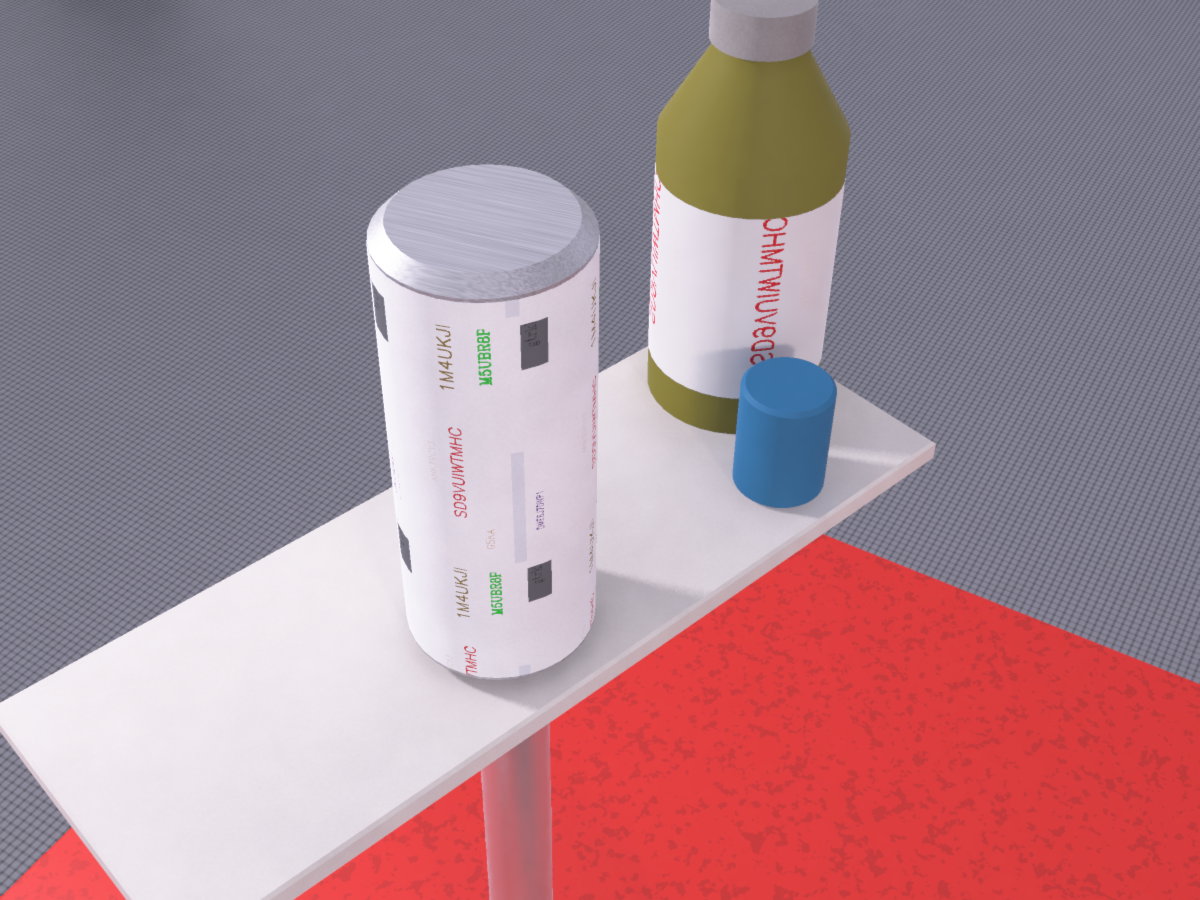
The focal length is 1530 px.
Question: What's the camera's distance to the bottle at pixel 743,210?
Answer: 439 millimetres

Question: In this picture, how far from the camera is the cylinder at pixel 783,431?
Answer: 447 millimetres

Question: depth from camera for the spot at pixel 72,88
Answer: 2616 millimetres

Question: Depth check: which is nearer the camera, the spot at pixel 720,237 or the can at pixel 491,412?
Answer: the can at pixel 491,412

